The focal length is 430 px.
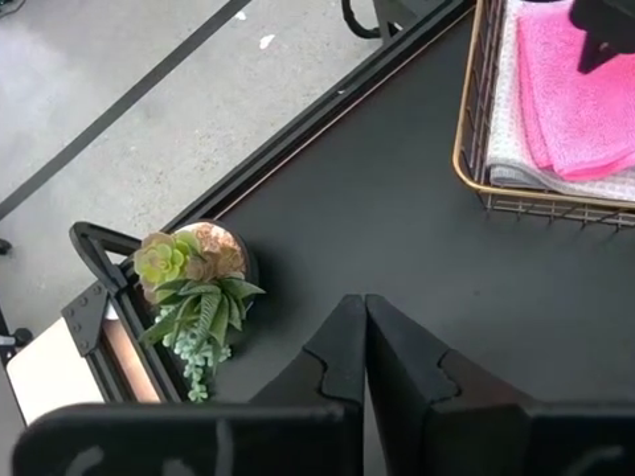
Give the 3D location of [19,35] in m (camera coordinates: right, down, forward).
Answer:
(-1.363, -0.928, 1.968)

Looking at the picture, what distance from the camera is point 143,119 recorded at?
1.598 meters

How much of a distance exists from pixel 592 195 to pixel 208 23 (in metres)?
1.607

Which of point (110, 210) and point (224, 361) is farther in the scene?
point (110, 210)

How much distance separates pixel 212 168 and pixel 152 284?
1139 mm

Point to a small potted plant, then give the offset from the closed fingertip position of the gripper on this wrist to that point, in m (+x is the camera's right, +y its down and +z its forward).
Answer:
(196, 298), offset (-0.107, 0.027, 0.227)

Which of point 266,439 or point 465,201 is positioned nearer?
point 266,439

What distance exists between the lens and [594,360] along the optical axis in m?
0.329

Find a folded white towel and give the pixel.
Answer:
(533,167)

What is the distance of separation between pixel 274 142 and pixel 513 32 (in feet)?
0.804

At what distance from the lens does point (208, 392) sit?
1.362 ft

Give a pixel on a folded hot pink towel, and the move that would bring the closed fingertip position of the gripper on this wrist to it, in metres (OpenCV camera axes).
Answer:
[614,107], offset (0.221, -0.122, 0.220)

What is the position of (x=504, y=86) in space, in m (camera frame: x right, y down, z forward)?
(0.168, -0.136, 0.379)

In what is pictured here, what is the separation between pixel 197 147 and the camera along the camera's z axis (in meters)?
1.486

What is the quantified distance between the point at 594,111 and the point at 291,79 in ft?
3.989

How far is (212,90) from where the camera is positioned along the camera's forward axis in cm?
152.6

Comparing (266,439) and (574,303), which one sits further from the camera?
(574,303)

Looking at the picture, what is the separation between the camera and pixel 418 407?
62 millimetres

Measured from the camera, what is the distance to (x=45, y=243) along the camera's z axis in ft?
5.286

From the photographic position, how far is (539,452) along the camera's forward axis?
0.117ft
